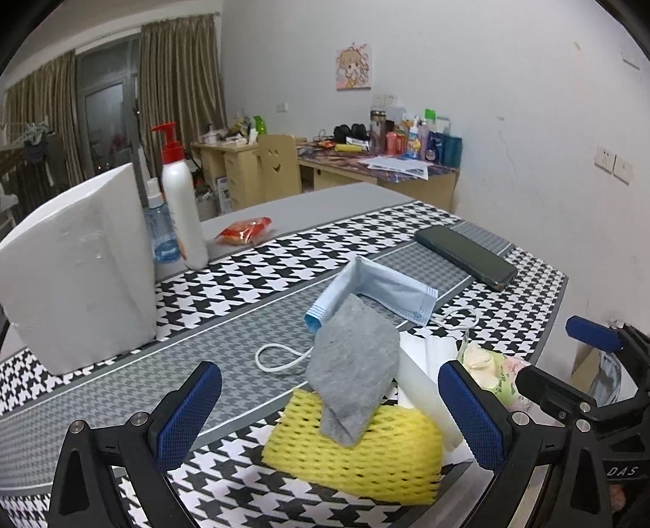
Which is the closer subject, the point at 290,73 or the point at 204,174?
the point at 290,73

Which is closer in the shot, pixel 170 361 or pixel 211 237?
pixel 170 361

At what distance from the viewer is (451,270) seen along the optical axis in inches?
12.74

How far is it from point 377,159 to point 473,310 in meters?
0.880

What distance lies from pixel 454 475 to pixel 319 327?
6.16 inches

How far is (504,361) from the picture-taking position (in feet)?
0.533

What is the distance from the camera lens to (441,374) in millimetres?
100

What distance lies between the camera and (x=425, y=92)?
3.281 ft

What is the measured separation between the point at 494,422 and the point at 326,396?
0.353ft

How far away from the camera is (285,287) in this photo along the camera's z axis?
0.294 m

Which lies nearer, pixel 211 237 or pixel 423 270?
pixel 423 270

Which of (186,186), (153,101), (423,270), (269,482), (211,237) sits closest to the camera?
(269,482)

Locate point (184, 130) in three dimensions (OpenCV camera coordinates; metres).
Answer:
(-1.894, -1.854, 2.849)

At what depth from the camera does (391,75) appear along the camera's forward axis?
1097mm

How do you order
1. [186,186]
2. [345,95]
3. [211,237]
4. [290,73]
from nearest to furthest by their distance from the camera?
[186,186] → [211,237] → [345,95] → [290,73]

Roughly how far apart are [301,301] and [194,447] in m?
0.178

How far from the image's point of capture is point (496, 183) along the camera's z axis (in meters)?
0.913

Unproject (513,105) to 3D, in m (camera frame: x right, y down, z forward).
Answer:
(0.749, -0.665, 0.705)

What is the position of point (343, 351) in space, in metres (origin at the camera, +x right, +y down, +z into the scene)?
(0.012, 0.059, 0.170)

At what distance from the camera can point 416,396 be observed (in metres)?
0.162

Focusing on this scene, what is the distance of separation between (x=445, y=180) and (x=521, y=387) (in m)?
1.074

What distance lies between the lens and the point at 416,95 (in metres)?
1.045

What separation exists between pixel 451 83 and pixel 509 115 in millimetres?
305
